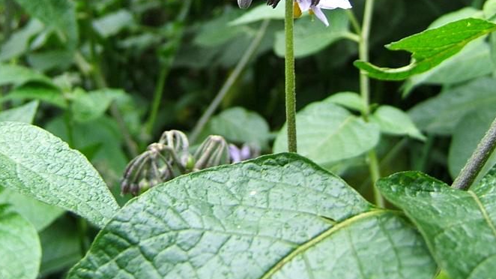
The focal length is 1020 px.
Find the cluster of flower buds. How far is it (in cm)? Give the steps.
Pixel: (179, 160)
Endpoints: (124, 173), (255, 148)
Size in pixels = √((255 − 124)² + (173 − 148)²) = 133 px
True size ≈ 4.4 cm
Depth = focal length × true size / size in pixels = 1020 × 4.4 / 133 = 33.7 cm
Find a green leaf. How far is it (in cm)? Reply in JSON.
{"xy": [37, 168], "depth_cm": 24.9}
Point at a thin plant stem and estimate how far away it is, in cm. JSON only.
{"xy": [365, 76], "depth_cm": 41.4}
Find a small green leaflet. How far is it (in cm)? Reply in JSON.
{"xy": [431, 47], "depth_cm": 26.0}
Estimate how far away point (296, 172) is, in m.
0.24
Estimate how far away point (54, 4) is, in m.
0.49
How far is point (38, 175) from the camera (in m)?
0.25
